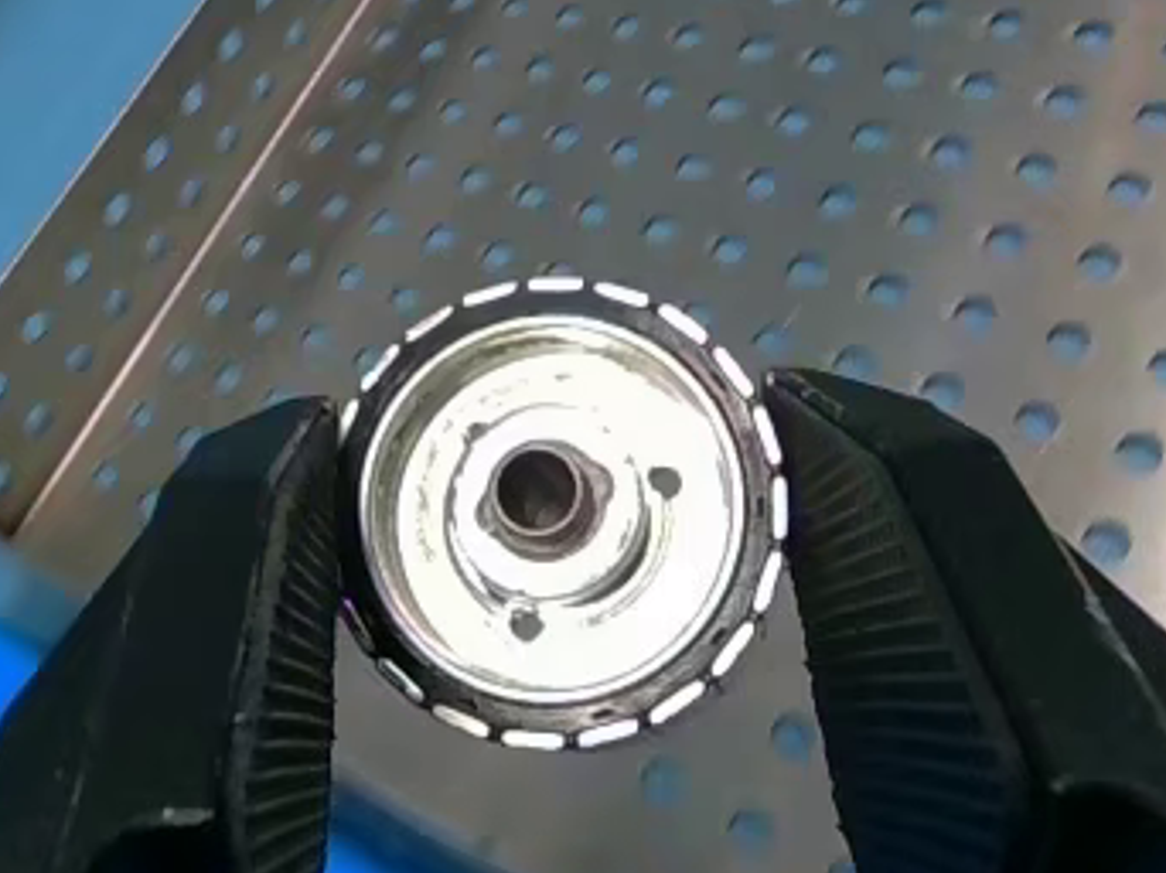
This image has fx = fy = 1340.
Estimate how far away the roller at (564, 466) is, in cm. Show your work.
True span ≈ 3.6 cm
Opposite edges: (564, 277), (564, 745)
Span in pixels = 745 − 277 = 468 px
Depth = focal length × true span ÷ span in pixels = 1340 × 3.6 ÷ 468 = 10.3 cm
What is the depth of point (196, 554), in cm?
8.0
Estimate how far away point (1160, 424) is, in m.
0.210
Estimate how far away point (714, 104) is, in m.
0.284
